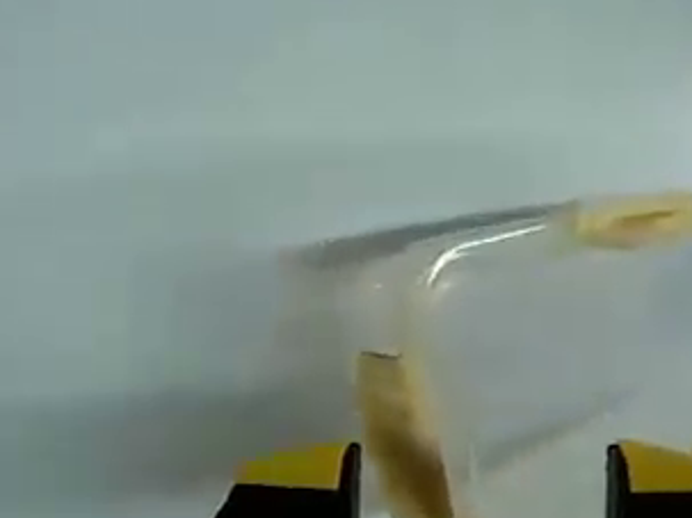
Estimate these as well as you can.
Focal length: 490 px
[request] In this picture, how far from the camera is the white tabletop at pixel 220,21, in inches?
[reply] Roughly 6.6 inches
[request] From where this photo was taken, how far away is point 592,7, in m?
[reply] Roughly 0.219 meters
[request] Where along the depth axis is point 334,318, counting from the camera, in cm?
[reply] Roughly 18.0 centimeters
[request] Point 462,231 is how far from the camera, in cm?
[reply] Roughly 19.5 centimeters
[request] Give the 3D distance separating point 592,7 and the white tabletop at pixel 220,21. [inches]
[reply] Roughly 7.9 inches
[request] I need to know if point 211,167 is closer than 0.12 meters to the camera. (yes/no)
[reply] No
